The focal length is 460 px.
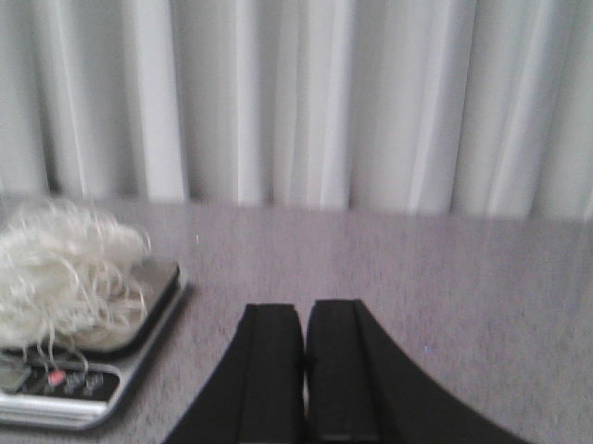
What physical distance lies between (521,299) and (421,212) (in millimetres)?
264

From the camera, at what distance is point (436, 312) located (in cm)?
48.5

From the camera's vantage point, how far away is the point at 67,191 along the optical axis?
0.796 metres

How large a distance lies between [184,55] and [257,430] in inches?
27.73

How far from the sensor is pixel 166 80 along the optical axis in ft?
2.282

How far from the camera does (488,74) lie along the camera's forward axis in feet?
2.211

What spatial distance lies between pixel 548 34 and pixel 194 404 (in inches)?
27.96

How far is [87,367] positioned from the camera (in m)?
0.358

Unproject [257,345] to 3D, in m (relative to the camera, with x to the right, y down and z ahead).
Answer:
(-0.007, 0.026, 0.088)

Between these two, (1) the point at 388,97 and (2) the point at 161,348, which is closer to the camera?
(2) the point at 161,348

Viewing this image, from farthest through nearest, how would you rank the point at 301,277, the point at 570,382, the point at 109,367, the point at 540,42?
the point at 540,42, the point at 301,277, the point at 570,382, the point at 109,367

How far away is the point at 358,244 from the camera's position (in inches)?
24.56

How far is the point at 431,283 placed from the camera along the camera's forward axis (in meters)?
0.536

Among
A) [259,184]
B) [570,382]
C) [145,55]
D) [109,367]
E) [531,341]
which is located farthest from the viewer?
[259,184]

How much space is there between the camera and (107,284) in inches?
15.71

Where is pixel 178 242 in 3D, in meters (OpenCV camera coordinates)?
(-0.155, 0.042, 0.613)

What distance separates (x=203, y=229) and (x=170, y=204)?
116 millimetres

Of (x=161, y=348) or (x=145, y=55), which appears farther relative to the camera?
(x=145, y=55)

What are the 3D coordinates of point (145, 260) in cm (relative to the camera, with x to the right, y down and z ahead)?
(-15.8, 5.3, 49.0)

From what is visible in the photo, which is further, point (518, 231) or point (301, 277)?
point (518, 231)

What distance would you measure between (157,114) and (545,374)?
613 millimetres

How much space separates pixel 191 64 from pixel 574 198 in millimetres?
637

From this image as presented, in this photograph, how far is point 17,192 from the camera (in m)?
0.769
